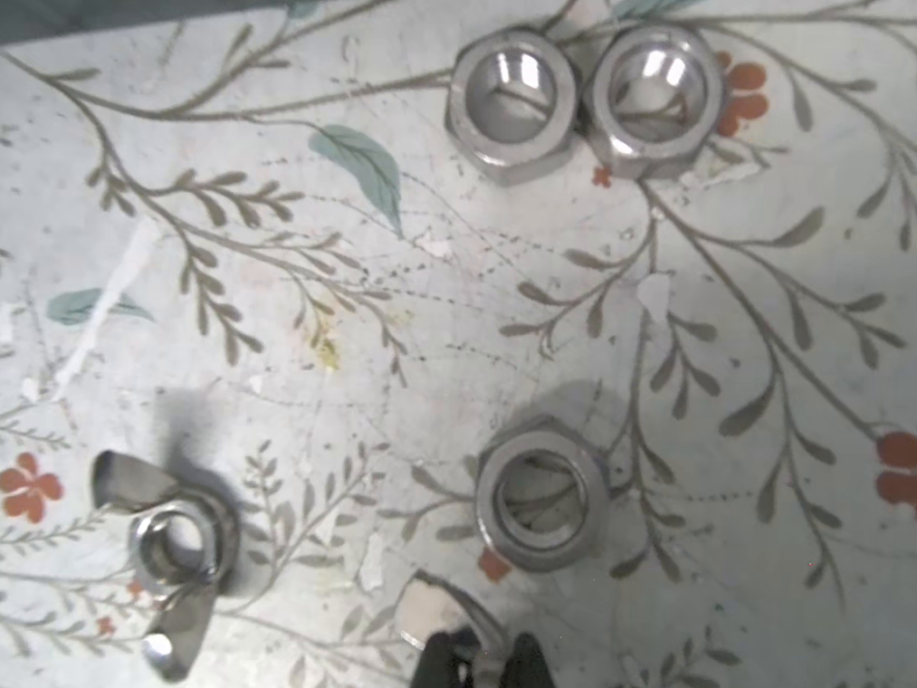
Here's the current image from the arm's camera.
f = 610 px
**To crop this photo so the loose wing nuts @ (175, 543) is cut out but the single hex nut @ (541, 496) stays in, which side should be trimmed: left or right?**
Left

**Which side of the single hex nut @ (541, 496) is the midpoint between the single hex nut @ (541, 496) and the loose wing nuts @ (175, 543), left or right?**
Left

